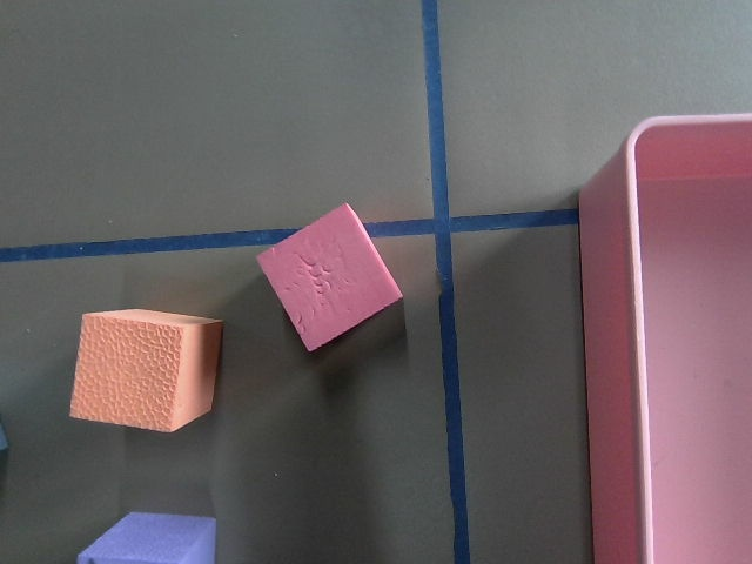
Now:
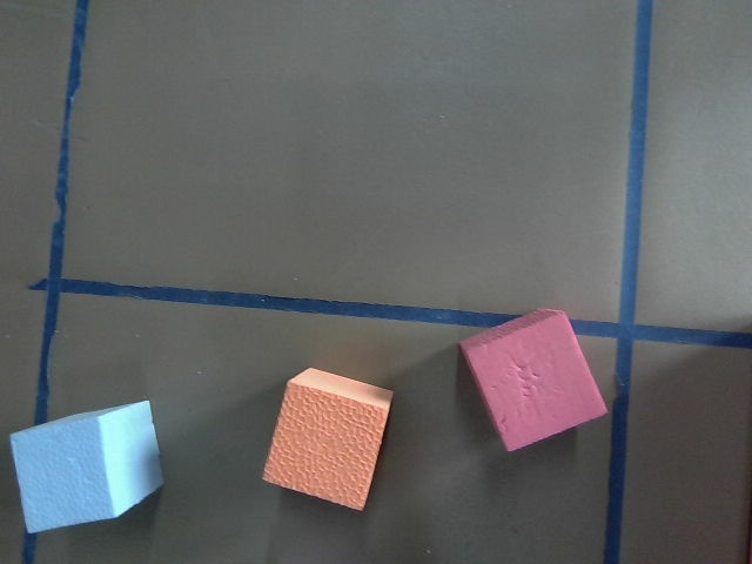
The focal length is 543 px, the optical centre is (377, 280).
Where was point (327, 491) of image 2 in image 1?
[134, 418]
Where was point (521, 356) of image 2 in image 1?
[309, 254]
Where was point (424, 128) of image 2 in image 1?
[218, 50]
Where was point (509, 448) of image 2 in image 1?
[309, 347]
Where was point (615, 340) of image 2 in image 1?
[432, 236]
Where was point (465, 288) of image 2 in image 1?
[280, 205]
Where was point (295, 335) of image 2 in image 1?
[118, 278]
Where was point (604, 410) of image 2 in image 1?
[399, 296]
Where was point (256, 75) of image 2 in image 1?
[45, 21]
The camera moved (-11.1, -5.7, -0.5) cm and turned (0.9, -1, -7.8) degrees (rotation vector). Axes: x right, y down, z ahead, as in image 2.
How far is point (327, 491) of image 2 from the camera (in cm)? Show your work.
Same point in image 1: (134, 418)
Lens distortion: small
With the camera's turn undone = (134, 418) rotated by (-0.9, 1, 7.8) degrees = (127, 392)
Shift in x = 127 - 327 = -200 px
Pixels from centre = 127 - 377 = -250 px
Depth = (focal length · move right - pixels from centre · move ahead) / shift = (543 · (-11.1) - (-250) · (-0.5)) / (-200) = (-6027.3 - 125) / (-200) = -6152.3 / (-200) = 30.8 cm
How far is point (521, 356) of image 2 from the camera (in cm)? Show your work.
Same point in image 1: (309, 254)
Lens distortion: small
With the camera's turn undone = (309, 254) rotated by (-0.9, 1, 7.8) degrees = (322, 254)
Shift in x = 322 - 521 = -199 px
Pixels from centre = 322 - 377 = -55 px
Depth = (focal length · move right - pixels from centre · move ahead) / shift = (543 · (-11.1) - (-55) · (-0.5)) / (-199) = (-6027.3 - 27.5) / (-199) = -6054.8 / (-199) = 30.4 cm
